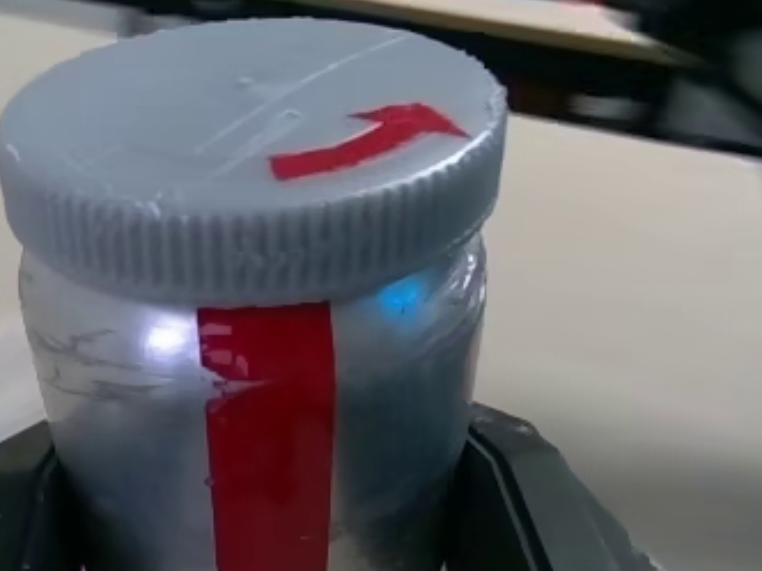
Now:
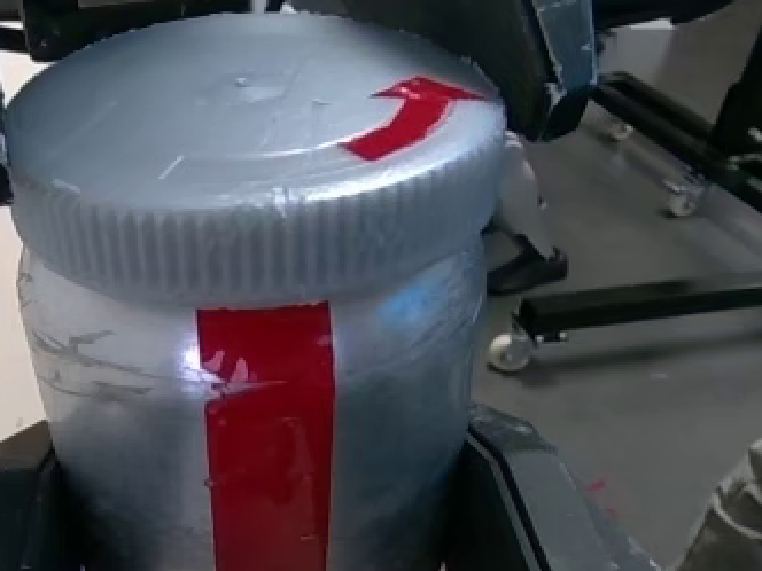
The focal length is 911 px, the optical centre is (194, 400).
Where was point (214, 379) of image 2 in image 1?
moved
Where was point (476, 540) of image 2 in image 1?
on the gripper
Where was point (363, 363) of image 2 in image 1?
moved
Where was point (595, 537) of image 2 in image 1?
on the gripper
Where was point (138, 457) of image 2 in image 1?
on the gripper
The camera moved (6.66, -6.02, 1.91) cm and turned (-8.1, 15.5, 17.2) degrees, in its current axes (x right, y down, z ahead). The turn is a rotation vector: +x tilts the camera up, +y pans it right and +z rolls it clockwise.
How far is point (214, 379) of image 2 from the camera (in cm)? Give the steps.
Same point in image 1: it moved, so can't triangulate
Depth ≈ 8.1 cm
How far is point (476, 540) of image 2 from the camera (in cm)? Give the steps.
Same point in image 1: it moves with the camera, so can't triangulate
Depth ≈ 10.1 cm
